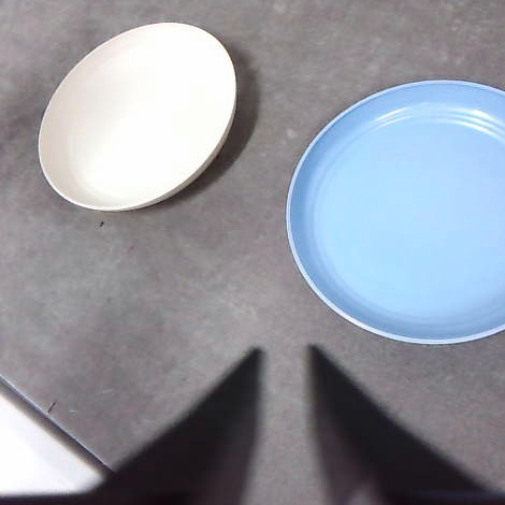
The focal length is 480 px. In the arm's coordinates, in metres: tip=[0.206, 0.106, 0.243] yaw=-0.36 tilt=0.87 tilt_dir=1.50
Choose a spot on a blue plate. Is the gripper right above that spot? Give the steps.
Blue plate: at (436, 210)
Spot straight below the gripper: (389, 435)
Offset right in the image ≈ 0.049 m
Offset up in the image ≈ 0.152 m
Image right, in the arm's axes = (cos(yaw), sin(yaw)) = (cos(-0.36), sin(-0.36)) = (0.936, -0.352)
Image up, in the arm's axes = (-sin(yaw), cos(yaw)) = (0.352, 0.936)
Move = offset right × image right + offset up × image up = 0.049 × (0.936, -0.352) + 0.152 × (0.352, 0.936) = (0.099, 0.125) m
Target = tip + move = (0.206, 0.106) + (0.099, 0.125) = (0.305, 0.231) m
Distance to move = √(0.099² + 0.125²) = 0.159 m
Lined up (within 0.02 m)? 0.159 ≥ 0.02, so no
